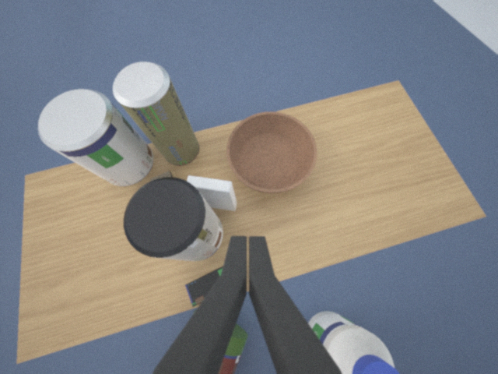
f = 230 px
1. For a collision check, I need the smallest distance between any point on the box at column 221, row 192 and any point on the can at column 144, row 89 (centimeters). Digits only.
5.5
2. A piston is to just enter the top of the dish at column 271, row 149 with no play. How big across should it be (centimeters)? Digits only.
11.0
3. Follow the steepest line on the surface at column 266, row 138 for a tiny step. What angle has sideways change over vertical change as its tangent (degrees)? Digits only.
90
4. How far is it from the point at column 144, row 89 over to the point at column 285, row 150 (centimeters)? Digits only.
19.4
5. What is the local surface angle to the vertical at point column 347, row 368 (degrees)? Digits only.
32
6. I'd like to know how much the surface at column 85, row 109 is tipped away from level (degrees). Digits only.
0
